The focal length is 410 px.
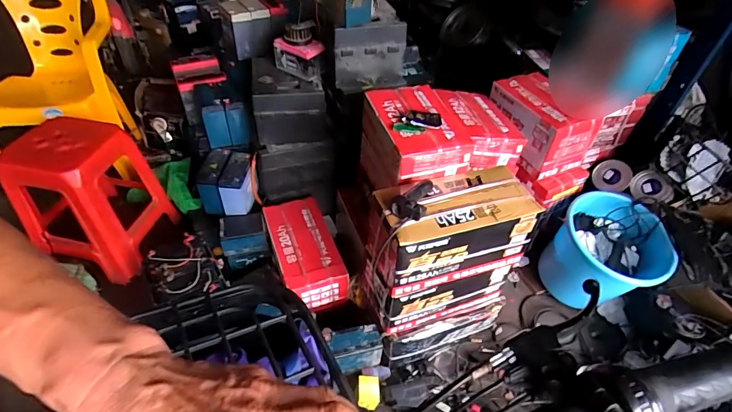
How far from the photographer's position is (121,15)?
2.028m

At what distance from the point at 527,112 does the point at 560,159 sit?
0.179 metres

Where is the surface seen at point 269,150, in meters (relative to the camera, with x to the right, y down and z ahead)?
(-0.333, -0.192, 1.403)

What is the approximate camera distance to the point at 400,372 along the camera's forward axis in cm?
125.5

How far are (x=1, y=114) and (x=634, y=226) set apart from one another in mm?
2230

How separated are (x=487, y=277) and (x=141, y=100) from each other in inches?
66.51

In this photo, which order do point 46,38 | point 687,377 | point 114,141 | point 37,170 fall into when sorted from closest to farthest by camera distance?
point 687,377, point 37,170, point 114,141, point 46,38

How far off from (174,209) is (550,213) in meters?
1.402

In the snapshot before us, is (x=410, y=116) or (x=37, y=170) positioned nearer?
(x=410, y=116)

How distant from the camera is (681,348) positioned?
3.800ft

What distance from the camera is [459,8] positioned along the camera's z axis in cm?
222.6

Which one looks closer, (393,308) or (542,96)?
(393,308)

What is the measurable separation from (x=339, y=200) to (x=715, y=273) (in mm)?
1244

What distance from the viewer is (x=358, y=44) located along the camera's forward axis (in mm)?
1238

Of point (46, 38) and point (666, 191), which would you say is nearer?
point (666, 191)

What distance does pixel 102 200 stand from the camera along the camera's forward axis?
1224 mm

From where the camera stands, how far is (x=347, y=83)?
1316 millimetres

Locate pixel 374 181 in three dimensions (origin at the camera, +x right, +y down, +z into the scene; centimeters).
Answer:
(2.8, -7.7, 126.7)

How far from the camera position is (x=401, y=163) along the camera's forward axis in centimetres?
100.0

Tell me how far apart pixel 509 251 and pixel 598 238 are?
1.732 feet

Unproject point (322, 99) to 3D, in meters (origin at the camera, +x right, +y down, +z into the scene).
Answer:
(-0.141, -0.346, 1.319)

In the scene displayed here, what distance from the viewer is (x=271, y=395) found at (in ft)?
0.734

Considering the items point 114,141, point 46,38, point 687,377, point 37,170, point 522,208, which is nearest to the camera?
point 687,377
